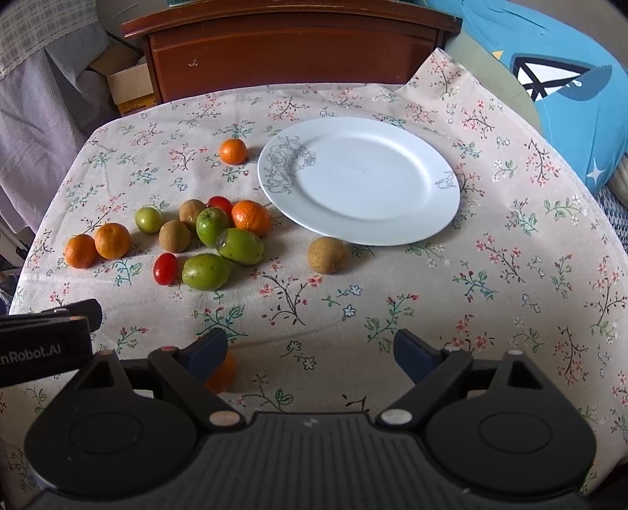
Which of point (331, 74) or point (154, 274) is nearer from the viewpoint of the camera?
point (154, 274)

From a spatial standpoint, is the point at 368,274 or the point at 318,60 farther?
the point at 318,60

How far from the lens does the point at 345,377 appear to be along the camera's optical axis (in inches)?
6.92

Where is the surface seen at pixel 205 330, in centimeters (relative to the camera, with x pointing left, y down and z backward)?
(7.2, 4.6, -19.0)

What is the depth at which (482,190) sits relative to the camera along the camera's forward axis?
292mm

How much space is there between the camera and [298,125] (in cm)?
31.6

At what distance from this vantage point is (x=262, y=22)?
0.960 feet

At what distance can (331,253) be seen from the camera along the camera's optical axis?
206 millimetres

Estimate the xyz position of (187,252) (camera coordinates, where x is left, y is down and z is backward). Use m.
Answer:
(0.101, -0.010, -0.227)

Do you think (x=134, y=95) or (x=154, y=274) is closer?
(x=154, y=274)

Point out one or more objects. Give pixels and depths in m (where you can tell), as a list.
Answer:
- lone longan [326, 255]: 0.206 m
- wooden cabinet [290, 51]: 0.340 m
- white plate [361, 184]: 0.275 m
- small orange [222, 375]
- blue cushion [568, 90]

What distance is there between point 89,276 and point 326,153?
0.270m

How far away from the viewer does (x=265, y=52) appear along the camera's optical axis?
1.101 ft

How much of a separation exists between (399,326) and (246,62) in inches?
15.74

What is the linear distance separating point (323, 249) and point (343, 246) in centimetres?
1.6

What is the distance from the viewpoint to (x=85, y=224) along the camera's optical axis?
246 mm

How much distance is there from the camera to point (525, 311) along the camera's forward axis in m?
0.201

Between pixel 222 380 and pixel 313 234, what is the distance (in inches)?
5.37
